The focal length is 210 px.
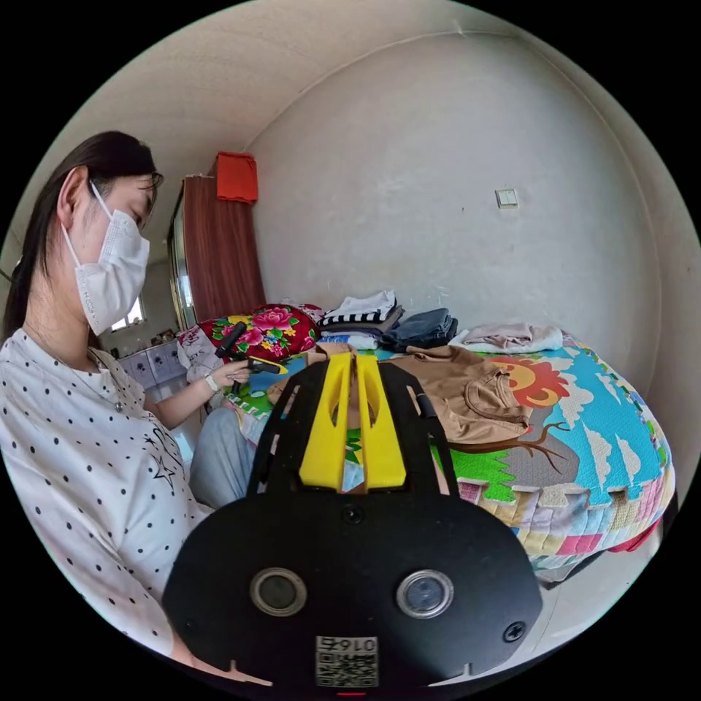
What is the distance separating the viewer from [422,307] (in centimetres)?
121.4

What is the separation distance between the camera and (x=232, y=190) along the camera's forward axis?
140.0cm

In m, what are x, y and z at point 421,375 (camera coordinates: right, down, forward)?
(0.226, 0.063, 0.650)

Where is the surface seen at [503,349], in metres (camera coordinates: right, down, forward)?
(0.604, -0.028, 0.695)

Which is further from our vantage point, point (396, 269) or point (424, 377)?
point (396, 269)

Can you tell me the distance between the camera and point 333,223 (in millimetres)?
1337

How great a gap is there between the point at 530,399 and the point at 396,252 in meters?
1.118

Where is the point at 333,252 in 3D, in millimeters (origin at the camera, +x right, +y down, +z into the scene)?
(-146, -778, 1422)

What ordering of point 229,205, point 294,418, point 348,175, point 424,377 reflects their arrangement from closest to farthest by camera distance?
point 294,418 → point 424,377 → point 348,175 → point 229,205

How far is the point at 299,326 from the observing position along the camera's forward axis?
1.349m

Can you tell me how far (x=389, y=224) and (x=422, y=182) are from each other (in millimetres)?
346

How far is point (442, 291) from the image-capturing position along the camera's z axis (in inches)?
43.91

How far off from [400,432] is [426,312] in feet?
3.995

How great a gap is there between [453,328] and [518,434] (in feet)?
2.611

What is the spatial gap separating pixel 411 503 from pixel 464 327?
1.259m

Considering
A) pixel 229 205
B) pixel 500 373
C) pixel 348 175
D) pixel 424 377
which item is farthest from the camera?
pixel 229 205

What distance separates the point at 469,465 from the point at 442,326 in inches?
27.81

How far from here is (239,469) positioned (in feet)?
1.781

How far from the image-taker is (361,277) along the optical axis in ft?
4.505

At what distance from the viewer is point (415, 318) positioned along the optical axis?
45.49 inches

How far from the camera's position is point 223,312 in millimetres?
1596

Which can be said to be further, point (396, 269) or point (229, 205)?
point (229, 205)

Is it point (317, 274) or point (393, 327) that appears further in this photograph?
point (317, 274)
